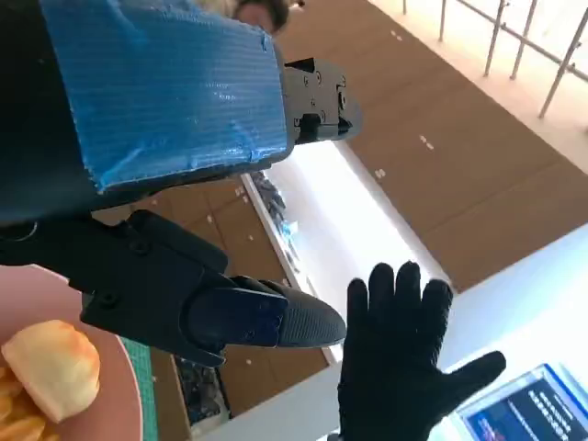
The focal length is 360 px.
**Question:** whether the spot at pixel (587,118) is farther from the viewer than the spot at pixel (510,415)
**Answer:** yes

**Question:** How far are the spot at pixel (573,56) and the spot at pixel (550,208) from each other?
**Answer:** ~1.41 metres

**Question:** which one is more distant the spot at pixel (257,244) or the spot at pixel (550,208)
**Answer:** the spot at pixel (257,244)

